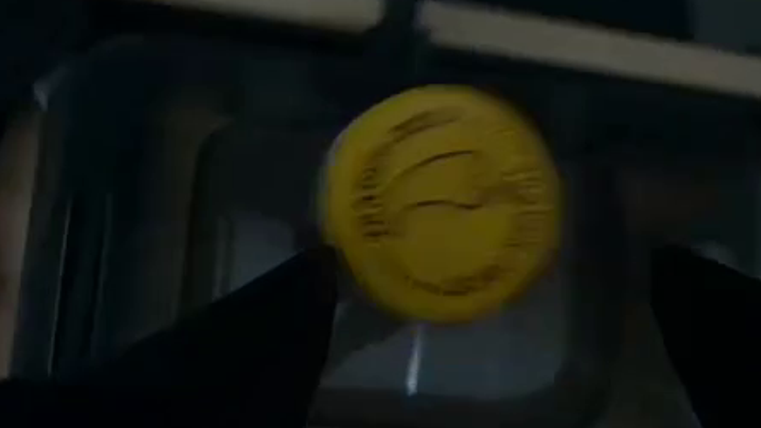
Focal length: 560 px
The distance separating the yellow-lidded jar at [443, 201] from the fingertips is 20 mm.
